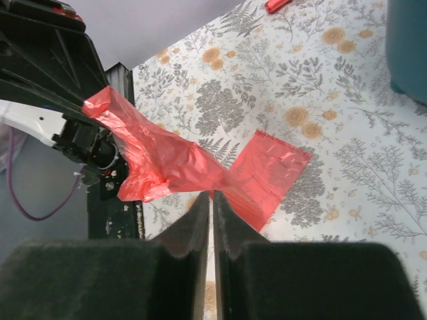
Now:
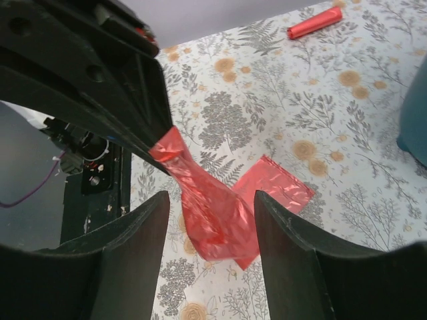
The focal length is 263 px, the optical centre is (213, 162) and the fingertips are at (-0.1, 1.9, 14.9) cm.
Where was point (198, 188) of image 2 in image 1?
[134, 137]
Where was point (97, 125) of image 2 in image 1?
[31, 97]
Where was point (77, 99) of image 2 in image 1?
[4, 77]
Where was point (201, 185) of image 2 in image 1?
[137, 133]
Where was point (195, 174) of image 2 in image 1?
[128, 123]
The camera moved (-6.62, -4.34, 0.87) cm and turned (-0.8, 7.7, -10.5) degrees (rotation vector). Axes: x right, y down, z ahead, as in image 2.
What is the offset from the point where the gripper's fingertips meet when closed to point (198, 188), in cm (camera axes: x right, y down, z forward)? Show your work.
Match in image 1: (134, 137)
Lens distortion: small
With the camera's turn undone = (134, 137) rotated by (0.8, -7.7, 10.5) degrees = (100, 114)
Disparity in x = 100 - 198 = -98 px
Pixels from centre = 100 - 213 = -113 px
Depth = (focal length * move right - pixels from centre * move ahead) / disparity = (263 * (-6.62) - (-113) * 0.87) / (-98) = (-1741.06 - (-98.31)) / (-98) = -1642.75 / (-98) = 16.8 cm
Right of the camera = (x - centre x) * depth / focal length = (198 - 213) * 16.8 / 263 = -1.0 cm
Down from the camera = (y - centre y) * depth / focal length = (188 - 162) * 16.8 / 263 = 1.7 cm
Offset = (right, down, depth) - fingertips = (-1.0, 1.7, 16.8) - (-0.1, 1.9, 14.9) = (-0.9, -0.2, 1.9) cm
Between the fingers? maybe
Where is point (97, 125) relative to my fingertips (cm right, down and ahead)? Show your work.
Match in image 1: (31, 97)
Lens distortion: small
With the camera's turn undone = (31, 97) rotated by (0.8, -7.7, 10.5) degrees = (-10, 46)
Disparity in x = -10 - 97 = -107 px
Pixels from centre = -10 - 213 = -223 px
Depth = (focal length * move right - pixels from centre * move ahead) / disparity = (263 * (-6.62) - (-223) * 0.87) / (-107) = (-1741.06 - (-194.01)) / (-107) = -1547.05 / (-107) = 14.5 cm
Right of the camera = (x - centre x) * depth / focal length = (97 - 213) * 14.5 / 263 = -6.4 cm
Down from the camera = (y - centre y) * depth / focal length = (125 - 162) * 14.5 / 263 = -2.0 cm
Offset = (right, down, depth) - fingertips = (-6.4, -2.0, 14.5) - (-0.1, 1.9, 14.9) = (-6.3, -3.9, -0.4) cm
Between the fingers? no
